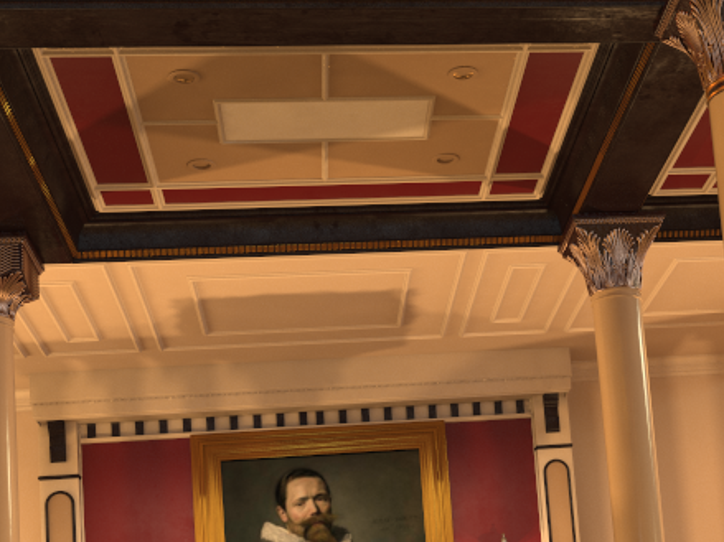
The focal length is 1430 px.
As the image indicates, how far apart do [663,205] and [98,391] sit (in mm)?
6244

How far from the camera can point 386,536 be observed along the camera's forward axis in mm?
14381

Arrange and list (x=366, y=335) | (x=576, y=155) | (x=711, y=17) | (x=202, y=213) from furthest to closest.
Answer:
(x=366, y=335), (x=202, y=213), (x=576, y=155), (x=711, y=17)

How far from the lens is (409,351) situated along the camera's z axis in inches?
572

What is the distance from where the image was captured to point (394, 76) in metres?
8.83

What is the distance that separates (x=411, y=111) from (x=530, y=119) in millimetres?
779

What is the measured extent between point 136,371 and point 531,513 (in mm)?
4163

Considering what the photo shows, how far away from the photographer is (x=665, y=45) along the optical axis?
7927mm

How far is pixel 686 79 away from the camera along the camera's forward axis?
8.31m

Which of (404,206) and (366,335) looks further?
(366,335)

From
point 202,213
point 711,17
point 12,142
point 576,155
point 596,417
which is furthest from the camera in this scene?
point 596,417

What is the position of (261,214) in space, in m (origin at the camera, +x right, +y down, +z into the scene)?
(-0.69, -0.37, 10.57)

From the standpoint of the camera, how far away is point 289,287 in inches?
494

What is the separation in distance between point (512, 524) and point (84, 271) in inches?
202

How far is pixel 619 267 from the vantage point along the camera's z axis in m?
10.1

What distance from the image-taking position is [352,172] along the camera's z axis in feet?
33.1

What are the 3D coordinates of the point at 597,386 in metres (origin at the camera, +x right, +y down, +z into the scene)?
(2.51, 1.20, 15.24)

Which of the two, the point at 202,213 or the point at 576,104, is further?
the point at 202,213

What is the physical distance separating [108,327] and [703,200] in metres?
5.48

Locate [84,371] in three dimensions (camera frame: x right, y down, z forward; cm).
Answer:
(-264, 101, 1449)

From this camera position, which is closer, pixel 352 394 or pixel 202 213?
pixel 202 213

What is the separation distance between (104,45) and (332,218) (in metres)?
3.17

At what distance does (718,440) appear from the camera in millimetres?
15071
